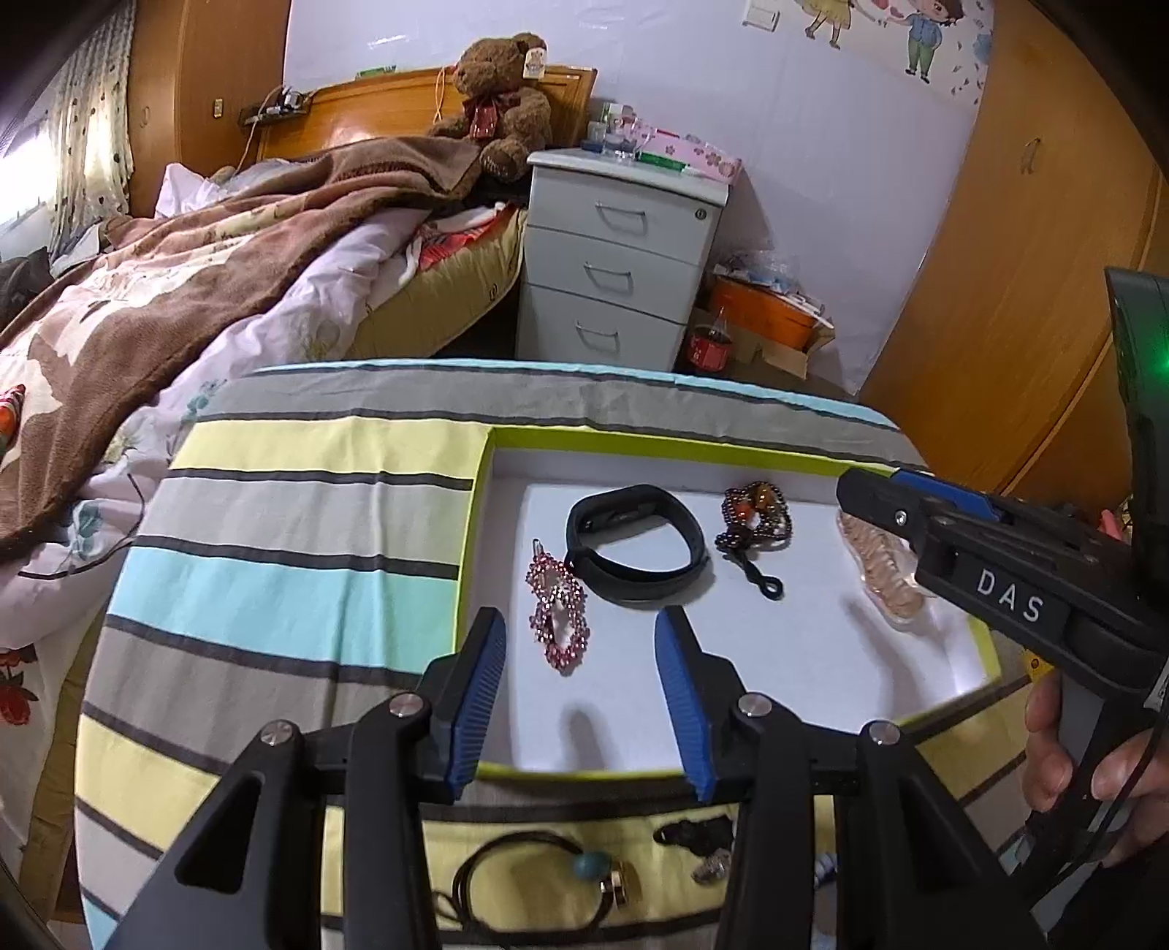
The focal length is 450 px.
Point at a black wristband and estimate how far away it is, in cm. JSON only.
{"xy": [614, 582], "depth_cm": 18.1}
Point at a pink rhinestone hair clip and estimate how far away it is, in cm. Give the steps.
Pixel: (557, 592)
Opposite edges: (535, 608), (583, 603)
Apparent span = √((583 − 535)² + (608 − 603)²) = 48 px
True span ≈ 2.0 cm
Distance from the camera = focal length × true span ÷ apparent span = 450 × 2.0 ÷ 48 = 18.8 cm
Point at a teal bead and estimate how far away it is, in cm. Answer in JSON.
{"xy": [590, 865], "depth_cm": 11.3}
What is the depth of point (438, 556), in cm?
19.3
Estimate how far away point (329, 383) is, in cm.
26.2
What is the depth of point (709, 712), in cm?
7.6
